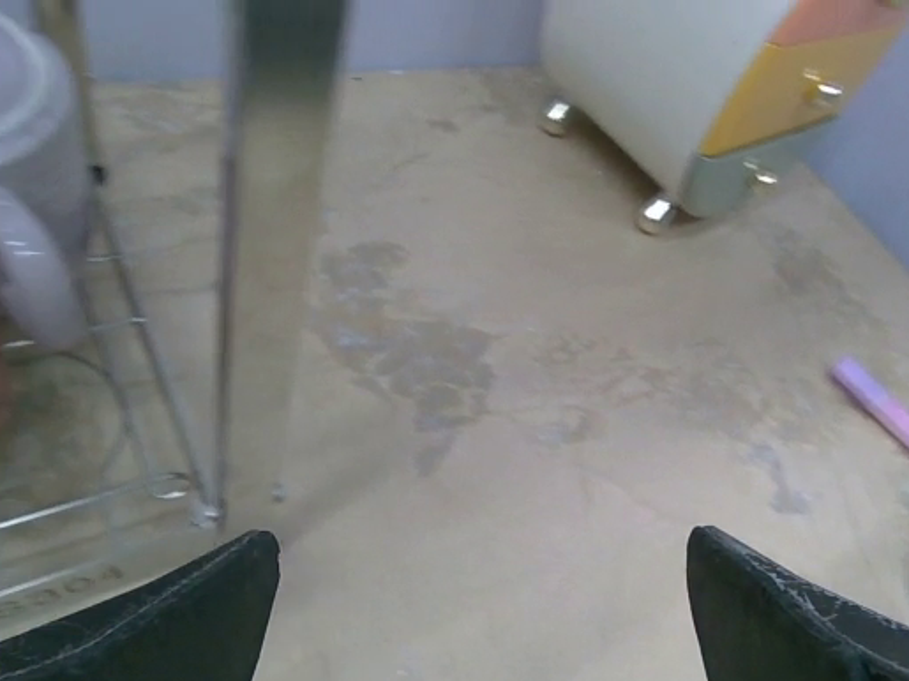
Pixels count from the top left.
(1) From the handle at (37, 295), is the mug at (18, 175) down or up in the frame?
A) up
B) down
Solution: A)
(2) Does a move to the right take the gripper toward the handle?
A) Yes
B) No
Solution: B)
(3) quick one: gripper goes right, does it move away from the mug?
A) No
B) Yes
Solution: B)
